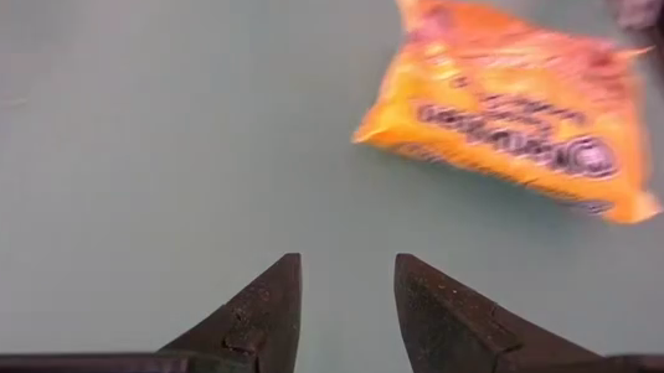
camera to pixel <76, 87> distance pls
20.0 cm
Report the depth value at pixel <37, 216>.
16.1 cm
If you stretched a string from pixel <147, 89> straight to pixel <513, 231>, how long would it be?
19.9 cm
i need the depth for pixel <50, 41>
21.4 cm
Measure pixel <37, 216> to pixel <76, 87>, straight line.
7.5 cm
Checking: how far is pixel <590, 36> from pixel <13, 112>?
37.7 cm
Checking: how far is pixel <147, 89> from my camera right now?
20.7 cm
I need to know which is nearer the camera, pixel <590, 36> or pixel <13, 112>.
Pixel <13, 112>
